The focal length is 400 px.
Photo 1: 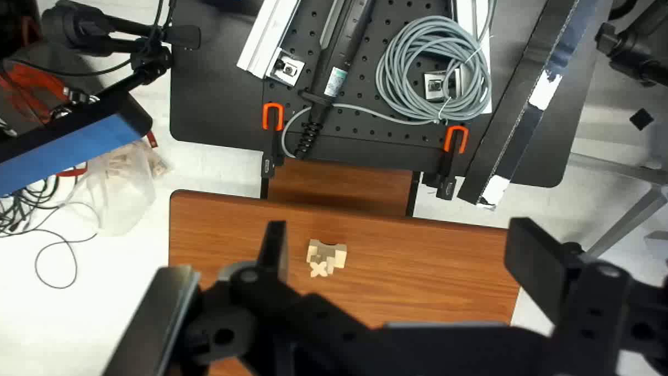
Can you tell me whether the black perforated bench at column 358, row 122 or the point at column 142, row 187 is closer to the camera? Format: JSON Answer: {"answer": "black perforated bench at column 358, row 122"}
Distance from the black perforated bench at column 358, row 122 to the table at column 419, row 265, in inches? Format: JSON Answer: {"answer_in": 10.4}
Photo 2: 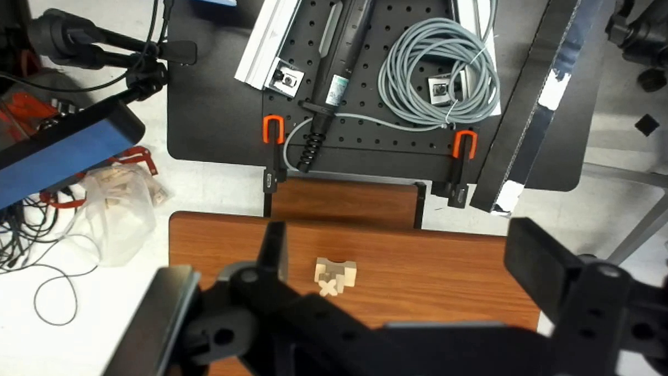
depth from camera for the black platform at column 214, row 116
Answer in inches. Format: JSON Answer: {"answer_in": 22.9}
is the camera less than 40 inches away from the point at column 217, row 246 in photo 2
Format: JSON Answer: {"answer": true}
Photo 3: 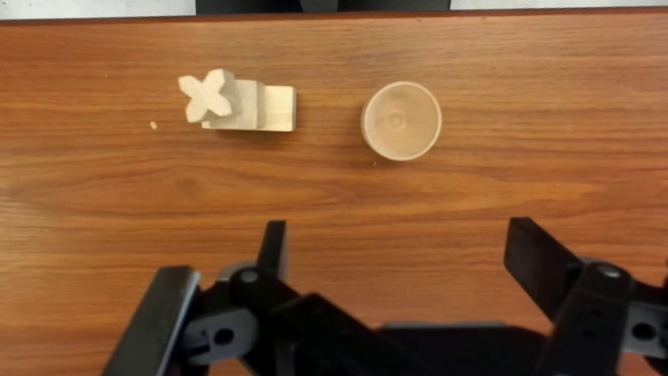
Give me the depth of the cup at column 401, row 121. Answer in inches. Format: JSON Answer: {"answer_in": 11.6}
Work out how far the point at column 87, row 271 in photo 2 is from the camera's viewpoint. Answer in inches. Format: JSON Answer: {"answer_in": 59.0}
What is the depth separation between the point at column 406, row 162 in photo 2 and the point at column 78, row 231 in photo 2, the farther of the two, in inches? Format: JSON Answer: {"answer_in": 30.6}
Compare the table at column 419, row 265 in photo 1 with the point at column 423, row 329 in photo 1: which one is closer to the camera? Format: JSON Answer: {"answer": "point at column 423, row 329 in photo 1"}
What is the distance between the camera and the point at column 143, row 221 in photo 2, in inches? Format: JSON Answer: {"answer_in": 52.1}
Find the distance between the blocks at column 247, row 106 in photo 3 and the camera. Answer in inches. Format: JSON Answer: {"answer_in": 9.5}
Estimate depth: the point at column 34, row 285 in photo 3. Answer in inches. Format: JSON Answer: {"answer_in": 12.9}
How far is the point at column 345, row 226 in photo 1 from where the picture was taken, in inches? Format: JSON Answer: {"answer_in": 26.2}
